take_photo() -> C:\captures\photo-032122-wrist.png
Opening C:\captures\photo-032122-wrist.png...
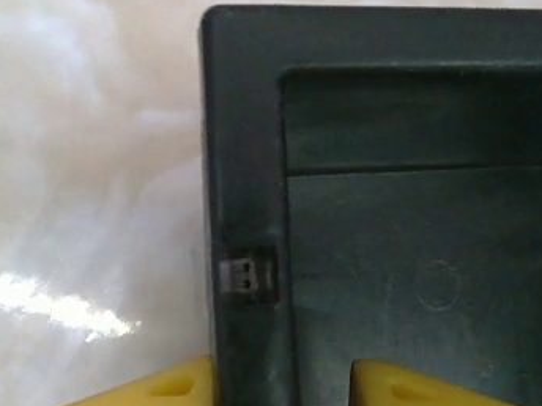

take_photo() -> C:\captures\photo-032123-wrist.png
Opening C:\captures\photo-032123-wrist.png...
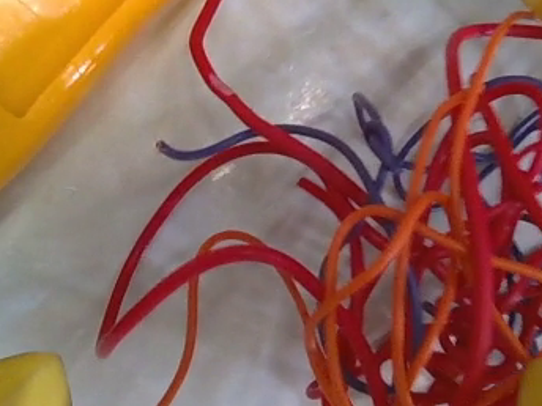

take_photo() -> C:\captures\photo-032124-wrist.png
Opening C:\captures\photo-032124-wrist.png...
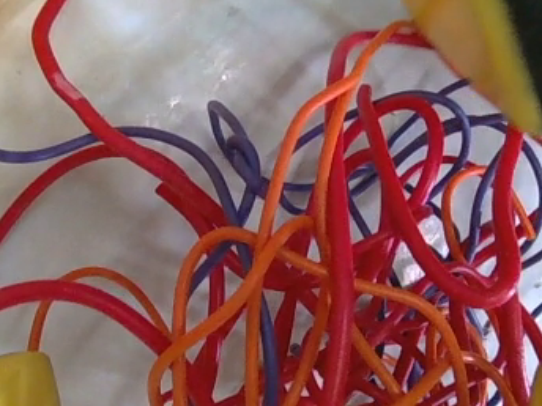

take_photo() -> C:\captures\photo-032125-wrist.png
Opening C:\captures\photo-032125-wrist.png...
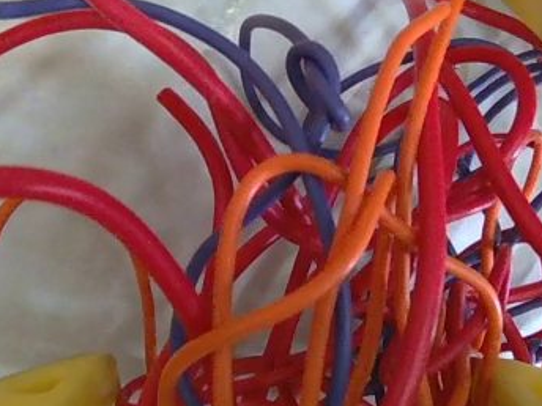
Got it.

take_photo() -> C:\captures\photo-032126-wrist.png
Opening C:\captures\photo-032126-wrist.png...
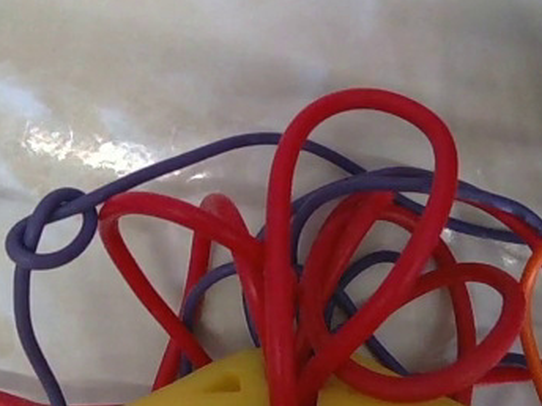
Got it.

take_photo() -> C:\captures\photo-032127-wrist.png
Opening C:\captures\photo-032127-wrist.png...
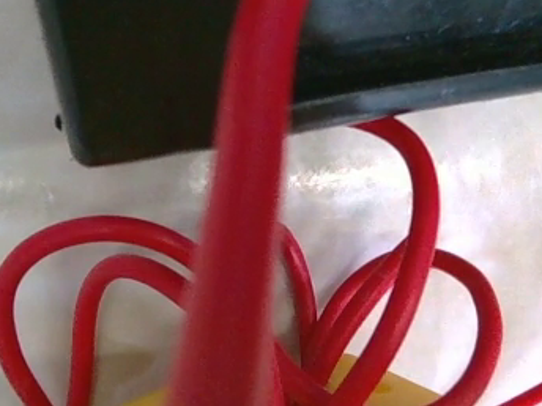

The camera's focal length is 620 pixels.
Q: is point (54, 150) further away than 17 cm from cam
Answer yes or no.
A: no
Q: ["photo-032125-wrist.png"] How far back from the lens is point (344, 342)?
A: 8.1 cm
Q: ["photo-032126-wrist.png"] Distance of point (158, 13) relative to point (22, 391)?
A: 6.6 cm
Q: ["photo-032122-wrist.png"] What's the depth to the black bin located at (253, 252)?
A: 7.5 cm
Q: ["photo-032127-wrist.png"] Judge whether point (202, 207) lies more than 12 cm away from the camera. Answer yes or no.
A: no
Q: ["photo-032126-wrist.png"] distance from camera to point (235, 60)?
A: 10.0 cm
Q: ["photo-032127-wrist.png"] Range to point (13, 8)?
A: 8.2 cm
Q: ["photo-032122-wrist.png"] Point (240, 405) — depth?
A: 7.3 cm
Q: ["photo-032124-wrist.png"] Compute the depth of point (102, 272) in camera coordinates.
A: 12.8 cm
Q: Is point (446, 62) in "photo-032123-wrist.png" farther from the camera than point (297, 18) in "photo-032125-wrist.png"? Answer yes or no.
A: yes
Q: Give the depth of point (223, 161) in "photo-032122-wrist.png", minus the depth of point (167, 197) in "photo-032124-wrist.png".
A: -5.4 cm
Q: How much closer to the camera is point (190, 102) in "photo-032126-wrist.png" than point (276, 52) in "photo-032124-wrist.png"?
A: 3.8 cm
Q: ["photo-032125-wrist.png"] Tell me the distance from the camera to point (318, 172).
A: 7.9 cm
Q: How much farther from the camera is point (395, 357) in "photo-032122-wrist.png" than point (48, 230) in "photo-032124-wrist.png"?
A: 2.3 cm
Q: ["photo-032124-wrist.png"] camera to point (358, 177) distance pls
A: 14.1 cm
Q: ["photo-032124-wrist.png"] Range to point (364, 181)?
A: 14.2 cm
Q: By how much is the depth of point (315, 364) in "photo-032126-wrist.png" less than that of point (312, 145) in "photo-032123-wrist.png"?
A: 7.4 cm
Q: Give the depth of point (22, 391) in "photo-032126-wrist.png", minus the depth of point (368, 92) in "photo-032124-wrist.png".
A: -2.0 cm
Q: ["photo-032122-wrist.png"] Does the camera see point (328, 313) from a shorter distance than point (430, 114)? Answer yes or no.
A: no
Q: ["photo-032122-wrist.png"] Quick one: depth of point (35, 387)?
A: 14.5 cm
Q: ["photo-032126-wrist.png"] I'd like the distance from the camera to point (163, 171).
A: 10.1 cm
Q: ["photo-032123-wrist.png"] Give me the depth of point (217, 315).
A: 14.4 cm
